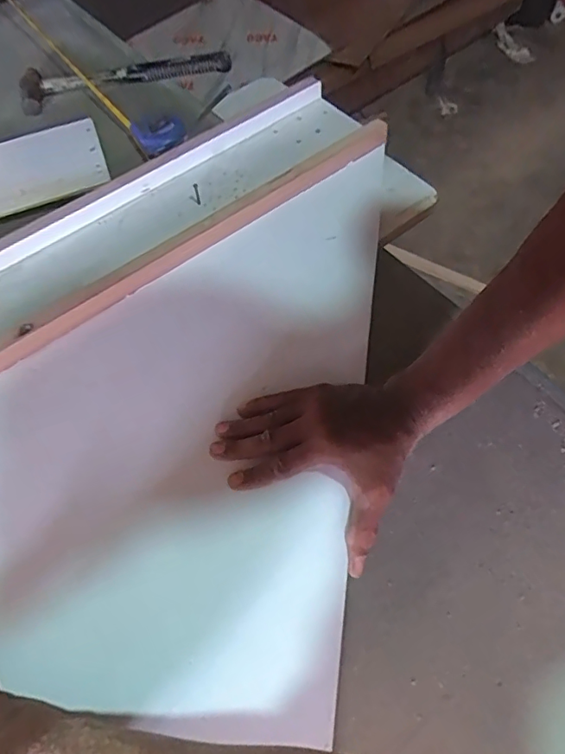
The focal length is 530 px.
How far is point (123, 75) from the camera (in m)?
0.74
